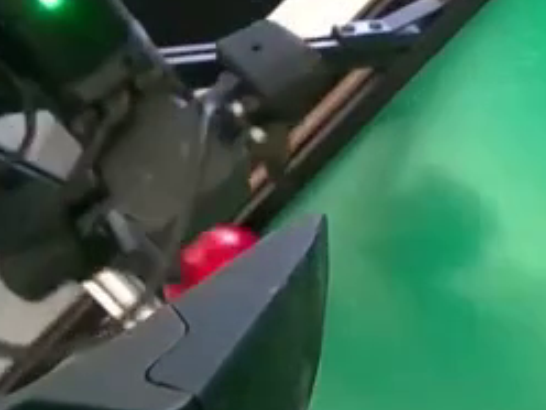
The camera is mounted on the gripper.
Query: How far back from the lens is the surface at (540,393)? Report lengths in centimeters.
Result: 34.4 centimeters
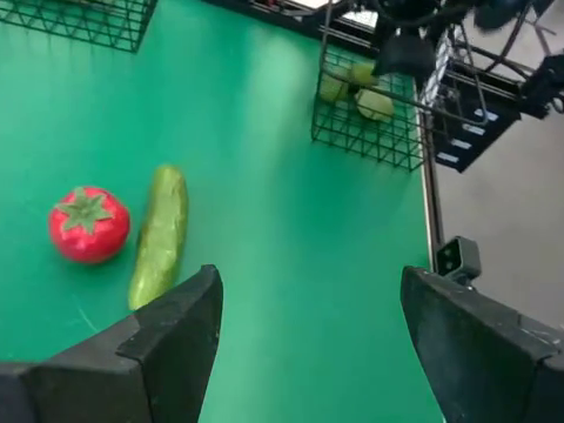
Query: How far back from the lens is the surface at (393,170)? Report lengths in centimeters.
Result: 57.9 centimeters
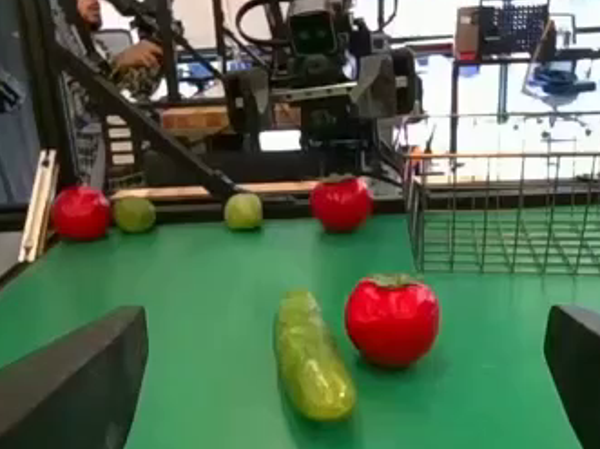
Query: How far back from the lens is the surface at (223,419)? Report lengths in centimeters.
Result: 39.0 centimeters
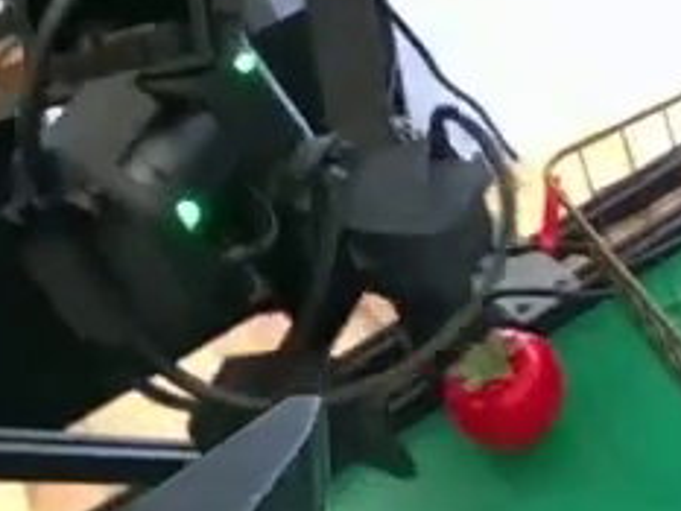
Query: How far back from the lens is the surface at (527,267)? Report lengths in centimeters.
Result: 64.4 centimeters
